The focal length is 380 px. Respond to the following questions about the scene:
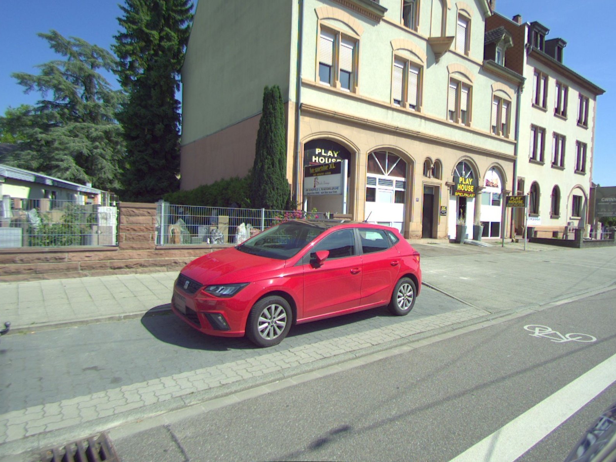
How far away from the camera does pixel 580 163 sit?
28371mm

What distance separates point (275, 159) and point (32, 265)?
7.95m

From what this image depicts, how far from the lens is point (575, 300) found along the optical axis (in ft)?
25.9

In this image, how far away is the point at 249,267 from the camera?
14.4ft

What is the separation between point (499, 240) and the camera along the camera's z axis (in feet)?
71.2

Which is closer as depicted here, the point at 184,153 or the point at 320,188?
the point at 320,188

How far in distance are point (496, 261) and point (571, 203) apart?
1945cm

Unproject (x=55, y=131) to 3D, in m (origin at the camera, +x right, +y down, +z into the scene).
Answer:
(-30.54, -11.63, 45.80)

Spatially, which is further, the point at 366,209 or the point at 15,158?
the point at 15,158

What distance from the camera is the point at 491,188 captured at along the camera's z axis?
21447 mm

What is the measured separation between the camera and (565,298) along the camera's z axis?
8.07m

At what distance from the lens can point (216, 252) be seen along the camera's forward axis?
500cm

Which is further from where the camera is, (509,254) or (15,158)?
(15,158)

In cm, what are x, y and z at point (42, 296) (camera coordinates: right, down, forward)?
(-395, 94, 566)

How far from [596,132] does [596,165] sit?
243cm

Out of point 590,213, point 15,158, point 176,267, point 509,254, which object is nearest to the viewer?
point 176,267

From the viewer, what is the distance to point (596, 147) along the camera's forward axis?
29587 mm

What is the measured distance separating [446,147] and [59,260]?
1672 cm

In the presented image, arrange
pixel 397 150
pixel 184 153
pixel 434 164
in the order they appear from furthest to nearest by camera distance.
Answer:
pixel 184 153 > pixel 434 164 > pixel 397 150

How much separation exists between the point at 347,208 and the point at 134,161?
14102mm

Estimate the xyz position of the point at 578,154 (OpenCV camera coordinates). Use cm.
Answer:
(1978, -535, 2802)

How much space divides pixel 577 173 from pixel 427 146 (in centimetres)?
1718

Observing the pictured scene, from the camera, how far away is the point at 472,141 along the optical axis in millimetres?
19952
